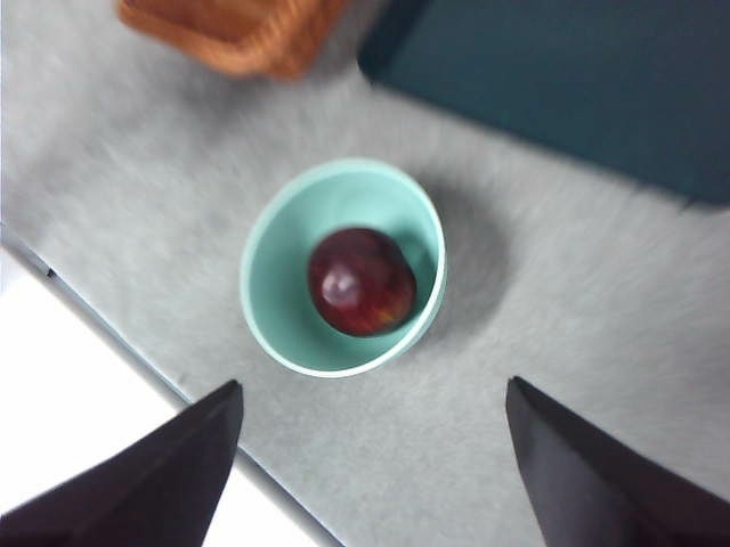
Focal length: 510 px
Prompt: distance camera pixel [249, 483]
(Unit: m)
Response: 0.320 metres

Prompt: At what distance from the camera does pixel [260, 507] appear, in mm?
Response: 312 millimetres

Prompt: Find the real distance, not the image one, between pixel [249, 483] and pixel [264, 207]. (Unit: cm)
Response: 18.7 centimetres

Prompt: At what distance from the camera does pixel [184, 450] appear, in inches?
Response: 3.6 inches

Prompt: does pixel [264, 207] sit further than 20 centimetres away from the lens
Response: Yes

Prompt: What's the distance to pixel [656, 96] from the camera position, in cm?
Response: 28.6 centimetres

